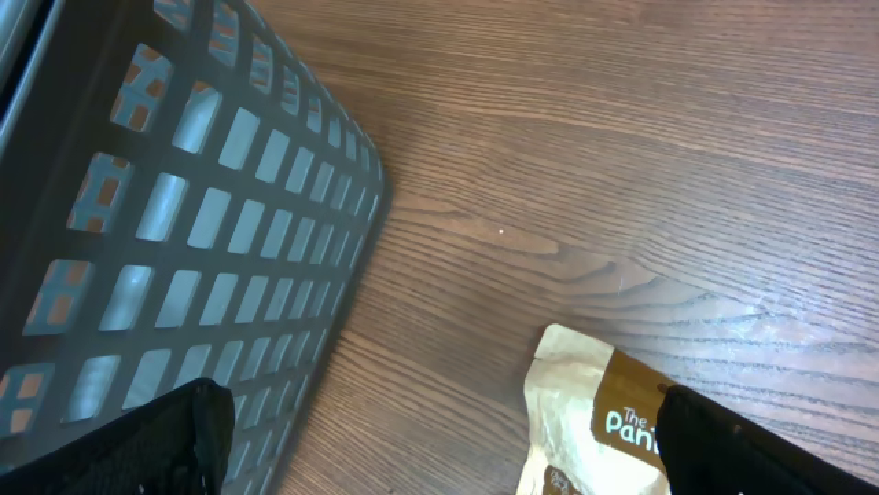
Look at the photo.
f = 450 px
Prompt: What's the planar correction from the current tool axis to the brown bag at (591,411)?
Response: 88 millimetres right; 127 millimetres down

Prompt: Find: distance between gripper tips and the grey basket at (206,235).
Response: 142 millimetres

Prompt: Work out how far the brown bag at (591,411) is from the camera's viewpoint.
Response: 258 millimetres

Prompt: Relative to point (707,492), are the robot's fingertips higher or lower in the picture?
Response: higher

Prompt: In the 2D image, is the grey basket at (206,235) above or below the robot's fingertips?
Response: above

